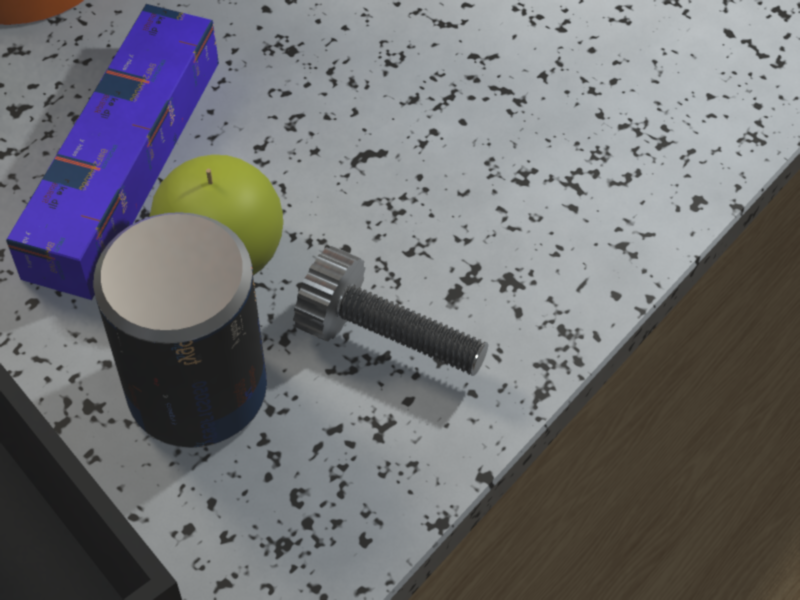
Give the depth of the bolt near (346, 302) relative to the camera. Give it in mm.
Answer:
The camera is 772 millimeters from the bolt near (346, 302).
What distance is the can near (183, 328) from the camera at? Give it in mm.
Answer:
Roughly 667 millimeters.
Okay, point (396, 337) versus point (682, 67): which one's closer to the camera?
Answer:
Point (396, 337) is closest.
the depth at the box near (114, 150)? Give it in mm.
Answer:
That's 816 millimeters.
If I'm looking through this camera, how far away is point (110, 259)? Give it in mm.
Answer:
Around 688 millimeters.
Point (90, 548): less than 2000 millimeters from camera? Reply YES or NO.
Answer:
YES
Camera-to-point (271, 398) range? Give it in mm.
Answer:
773 millimeters.
